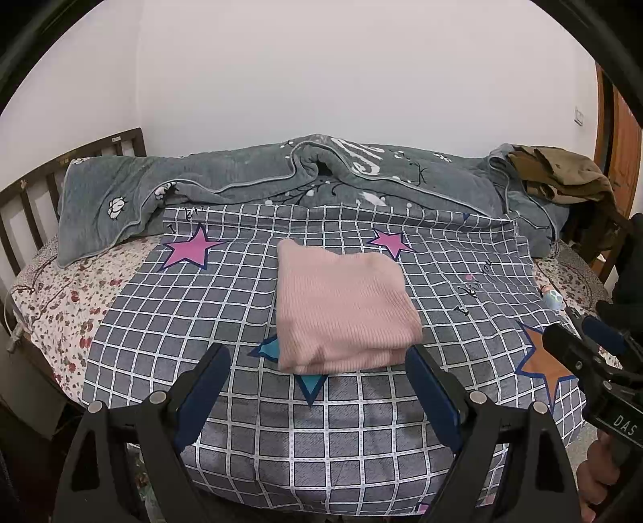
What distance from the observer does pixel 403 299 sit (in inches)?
12.95

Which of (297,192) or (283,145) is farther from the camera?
(283,145)

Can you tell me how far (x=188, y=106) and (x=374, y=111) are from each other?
0.784 meters

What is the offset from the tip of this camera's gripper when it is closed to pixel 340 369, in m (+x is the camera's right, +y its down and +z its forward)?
(0.028, 0.076, 0.161)

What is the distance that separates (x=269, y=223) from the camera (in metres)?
0.589

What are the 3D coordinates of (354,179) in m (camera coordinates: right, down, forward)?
(0.096, -0.266, 0.612)

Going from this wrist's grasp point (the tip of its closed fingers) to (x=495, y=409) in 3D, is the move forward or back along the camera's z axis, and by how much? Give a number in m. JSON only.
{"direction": "back", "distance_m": 0.070}

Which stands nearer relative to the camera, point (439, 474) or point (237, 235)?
point (439, 474)

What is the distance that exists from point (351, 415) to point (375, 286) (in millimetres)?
189

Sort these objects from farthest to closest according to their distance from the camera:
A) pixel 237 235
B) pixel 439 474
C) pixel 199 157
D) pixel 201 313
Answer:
pixel 199 157 → pixel 237 235 → pixel 201 313 → pixel 439 474

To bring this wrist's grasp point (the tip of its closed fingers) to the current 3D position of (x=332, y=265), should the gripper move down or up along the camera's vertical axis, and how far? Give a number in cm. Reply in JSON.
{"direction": "up", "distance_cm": 5.9}

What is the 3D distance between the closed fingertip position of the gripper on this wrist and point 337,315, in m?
0.186

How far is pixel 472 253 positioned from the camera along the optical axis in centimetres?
53.4

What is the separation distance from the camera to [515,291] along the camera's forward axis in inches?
17.18

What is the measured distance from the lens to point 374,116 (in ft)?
2.582

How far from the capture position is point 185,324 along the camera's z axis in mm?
348

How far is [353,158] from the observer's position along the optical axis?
27.00 inches

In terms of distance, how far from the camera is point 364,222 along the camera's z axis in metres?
0.617

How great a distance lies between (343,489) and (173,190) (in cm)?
70.5

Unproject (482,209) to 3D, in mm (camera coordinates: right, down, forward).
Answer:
(474, -202, 580)

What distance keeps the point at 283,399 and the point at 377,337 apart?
0.137 meters

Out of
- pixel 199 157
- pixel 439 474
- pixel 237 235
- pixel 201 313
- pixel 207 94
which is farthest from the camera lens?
pixel 207 94

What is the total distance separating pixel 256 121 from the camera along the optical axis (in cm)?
82.8

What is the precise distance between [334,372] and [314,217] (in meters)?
0.408

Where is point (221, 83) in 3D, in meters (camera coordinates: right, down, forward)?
(-0.393, -0.800, 0.713)

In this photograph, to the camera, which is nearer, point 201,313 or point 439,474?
point 439,474

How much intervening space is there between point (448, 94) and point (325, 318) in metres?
1.025
